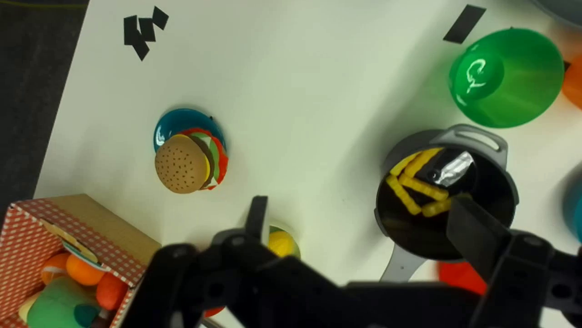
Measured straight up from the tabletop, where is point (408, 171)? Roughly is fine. About 2 cm
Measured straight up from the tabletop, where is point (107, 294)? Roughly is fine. About 5 cm
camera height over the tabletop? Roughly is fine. About 38 cm
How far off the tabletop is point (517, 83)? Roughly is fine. About 3 cm
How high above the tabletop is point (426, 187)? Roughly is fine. About 2 cm
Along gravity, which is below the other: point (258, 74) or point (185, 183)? Point (258, 74)
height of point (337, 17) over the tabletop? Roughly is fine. About 0 cm
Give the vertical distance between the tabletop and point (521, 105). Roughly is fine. About 5 cm
